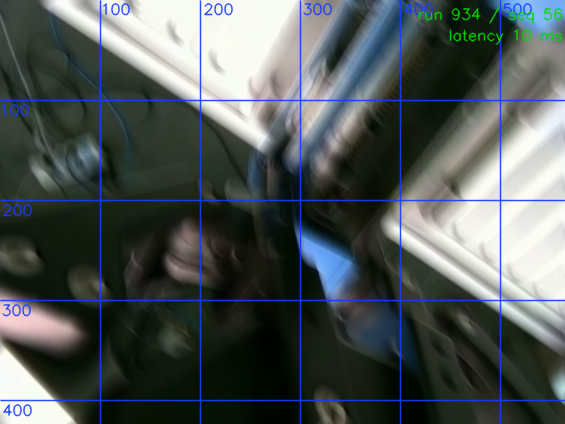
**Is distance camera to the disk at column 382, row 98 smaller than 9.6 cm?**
No.

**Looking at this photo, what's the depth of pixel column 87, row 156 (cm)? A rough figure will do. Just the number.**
120

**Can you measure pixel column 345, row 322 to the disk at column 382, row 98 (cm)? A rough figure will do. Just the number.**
7

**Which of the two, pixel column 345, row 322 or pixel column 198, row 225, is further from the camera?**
pixel column 345, row 322

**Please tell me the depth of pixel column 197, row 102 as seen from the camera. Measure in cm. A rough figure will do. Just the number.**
37

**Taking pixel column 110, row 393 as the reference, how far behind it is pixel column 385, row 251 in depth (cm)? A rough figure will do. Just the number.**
134

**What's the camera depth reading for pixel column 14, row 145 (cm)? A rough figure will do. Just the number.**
120

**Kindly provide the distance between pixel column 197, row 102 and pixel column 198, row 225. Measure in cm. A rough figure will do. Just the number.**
28

